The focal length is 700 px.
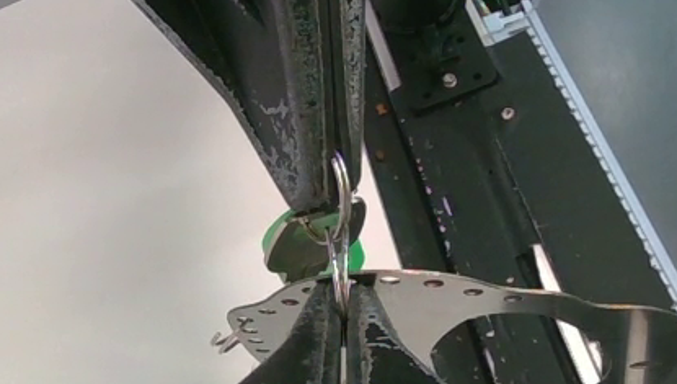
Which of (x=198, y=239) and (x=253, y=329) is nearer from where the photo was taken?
(x=253, y=329)

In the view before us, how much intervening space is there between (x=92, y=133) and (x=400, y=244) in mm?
318

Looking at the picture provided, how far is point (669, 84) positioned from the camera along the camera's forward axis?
0.492m

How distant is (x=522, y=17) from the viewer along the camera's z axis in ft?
1.837

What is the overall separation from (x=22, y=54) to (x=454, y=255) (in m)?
0.513

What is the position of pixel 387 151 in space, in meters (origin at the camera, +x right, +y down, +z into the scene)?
(0.038, -0.031, 0.545)

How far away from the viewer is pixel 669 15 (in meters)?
0.521

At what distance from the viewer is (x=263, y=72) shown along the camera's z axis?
14.1 cm

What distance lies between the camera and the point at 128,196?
23.41 inches

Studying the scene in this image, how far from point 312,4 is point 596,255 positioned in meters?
0.371

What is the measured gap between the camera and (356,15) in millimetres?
131

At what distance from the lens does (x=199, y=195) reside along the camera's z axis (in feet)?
1.880

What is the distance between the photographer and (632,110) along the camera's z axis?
49.2 cm

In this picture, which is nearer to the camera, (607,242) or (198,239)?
(607,242)

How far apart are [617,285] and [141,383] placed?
33.4cm

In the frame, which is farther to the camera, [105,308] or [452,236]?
[105,308]

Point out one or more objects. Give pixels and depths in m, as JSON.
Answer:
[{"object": "green key", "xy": [284, 242], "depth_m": 0.151}]

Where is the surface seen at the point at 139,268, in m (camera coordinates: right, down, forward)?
(-0.157, 0.061, 0.554)
